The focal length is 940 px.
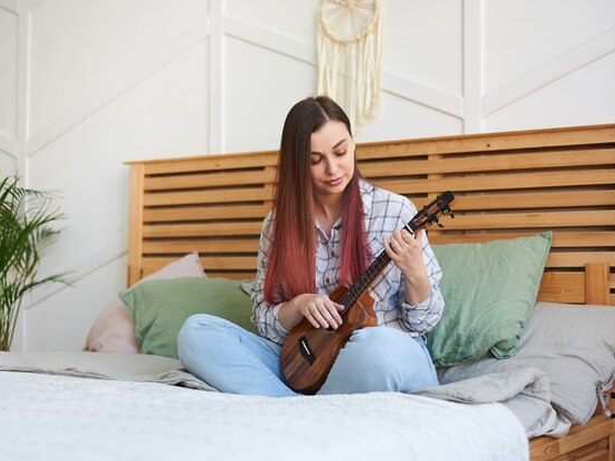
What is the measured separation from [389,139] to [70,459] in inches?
88.2

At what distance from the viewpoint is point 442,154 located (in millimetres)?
3169

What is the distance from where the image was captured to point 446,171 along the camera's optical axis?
123 inches

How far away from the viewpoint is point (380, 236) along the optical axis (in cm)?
253

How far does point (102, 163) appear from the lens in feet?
13.6

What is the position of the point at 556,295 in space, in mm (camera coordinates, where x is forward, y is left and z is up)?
(2885, -762, -198)

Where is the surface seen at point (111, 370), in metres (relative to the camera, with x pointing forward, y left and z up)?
(2.53, 0.53, -0.38)

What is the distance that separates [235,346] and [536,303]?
1.03m

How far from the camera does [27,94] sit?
4371mm

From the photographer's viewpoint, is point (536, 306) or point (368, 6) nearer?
point (536, 306)

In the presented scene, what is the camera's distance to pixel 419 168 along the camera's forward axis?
3193 millimetres

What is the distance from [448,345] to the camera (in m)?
2.59

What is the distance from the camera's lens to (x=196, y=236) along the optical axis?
150 inches

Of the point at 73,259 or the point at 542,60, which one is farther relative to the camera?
the point at 73,259

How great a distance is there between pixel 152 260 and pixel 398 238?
70.6 inches

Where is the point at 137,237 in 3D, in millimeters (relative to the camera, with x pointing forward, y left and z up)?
(3889, 699, -30)

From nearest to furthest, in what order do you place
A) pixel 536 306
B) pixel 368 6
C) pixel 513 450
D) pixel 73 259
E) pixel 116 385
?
pixel 513 450 < pixel 116 385 < pixel 536 306 < pixel 368 6 < pixel 73 259

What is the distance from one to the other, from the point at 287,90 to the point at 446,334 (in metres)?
1.39

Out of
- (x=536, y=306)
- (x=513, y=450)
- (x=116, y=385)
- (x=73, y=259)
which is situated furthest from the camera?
(x=73, y=259)

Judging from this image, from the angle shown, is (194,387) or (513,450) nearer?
(513,450)

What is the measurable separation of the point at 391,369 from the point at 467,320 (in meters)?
0.62

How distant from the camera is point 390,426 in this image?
1622mm

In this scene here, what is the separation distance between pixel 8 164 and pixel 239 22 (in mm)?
1414
